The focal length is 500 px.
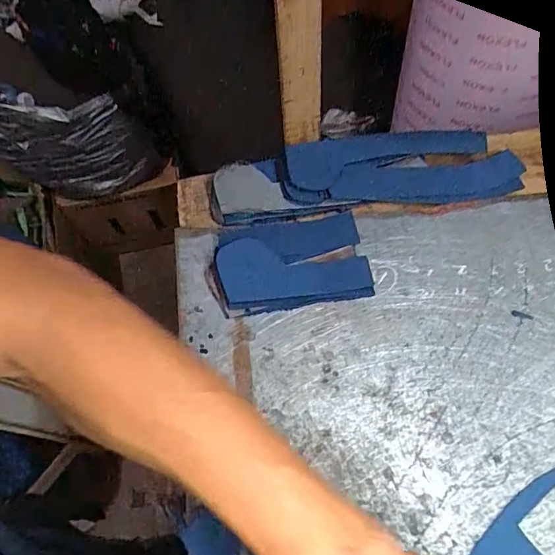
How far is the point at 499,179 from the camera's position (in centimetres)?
51.8

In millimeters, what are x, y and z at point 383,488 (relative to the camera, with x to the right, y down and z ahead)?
(83, 165, 388)

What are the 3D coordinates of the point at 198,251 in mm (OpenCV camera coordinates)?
(-78, -26, 494)

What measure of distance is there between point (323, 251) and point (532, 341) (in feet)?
0.669

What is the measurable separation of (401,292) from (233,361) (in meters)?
0.169

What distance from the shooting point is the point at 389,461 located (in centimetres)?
39.8

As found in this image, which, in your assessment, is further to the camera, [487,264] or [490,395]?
[487,264]

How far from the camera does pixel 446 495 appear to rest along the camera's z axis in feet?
1.262

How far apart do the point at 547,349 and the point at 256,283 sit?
0.265 metres

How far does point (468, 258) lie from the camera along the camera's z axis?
480 millimetres

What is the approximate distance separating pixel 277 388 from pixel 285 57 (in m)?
0.293

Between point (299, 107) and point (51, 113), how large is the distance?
80.1 centimetres

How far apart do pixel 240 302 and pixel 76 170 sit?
37.75 inches

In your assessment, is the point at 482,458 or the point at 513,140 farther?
the point at 513,140

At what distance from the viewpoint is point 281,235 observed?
19.16 inches

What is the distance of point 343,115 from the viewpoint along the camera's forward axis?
1.305 meters

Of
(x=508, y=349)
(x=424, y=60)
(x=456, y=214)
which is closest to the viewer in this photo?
(x=508, y=349)

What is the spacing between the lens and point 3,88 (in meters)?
1.025

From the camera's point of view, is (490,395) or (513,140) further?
(513,140)

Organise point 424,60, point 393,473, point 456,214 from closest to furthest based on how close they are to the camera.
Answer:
1. point 393,473
2. point 456,214
3. point 424,60

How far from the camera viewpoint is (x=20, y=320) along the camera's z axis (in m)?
0.233

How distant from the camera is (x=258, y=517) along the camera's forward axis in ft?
0.824

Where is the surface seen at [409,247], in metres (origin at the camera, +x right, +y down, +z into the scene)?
(0.130, -0.029, 0.486)
